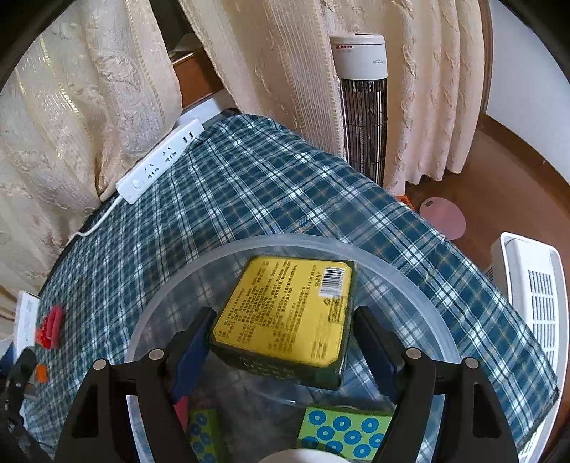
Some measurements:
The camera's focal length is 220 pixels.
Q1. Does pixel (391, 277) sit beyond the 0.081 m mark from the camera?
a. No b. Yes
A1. b

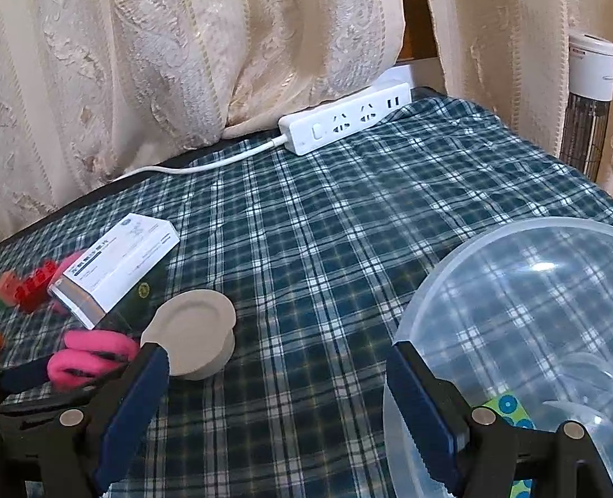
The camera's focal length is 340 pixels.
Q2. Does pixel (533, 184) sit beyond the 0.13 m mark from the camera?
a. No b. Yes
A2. b

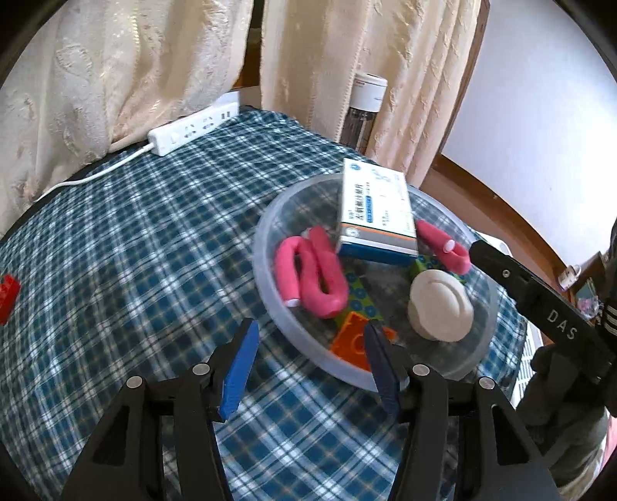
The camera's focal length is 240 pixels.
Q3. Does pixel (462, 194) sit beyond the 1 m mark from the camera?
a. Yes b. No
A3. a

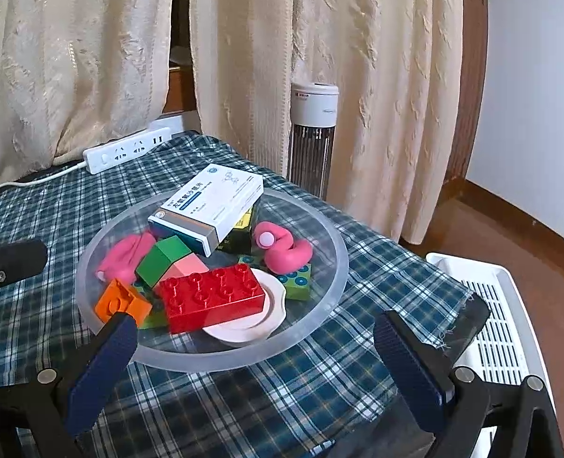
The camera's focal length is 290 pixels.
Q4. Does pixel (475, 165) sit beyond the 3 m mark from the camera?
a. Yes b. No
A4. b

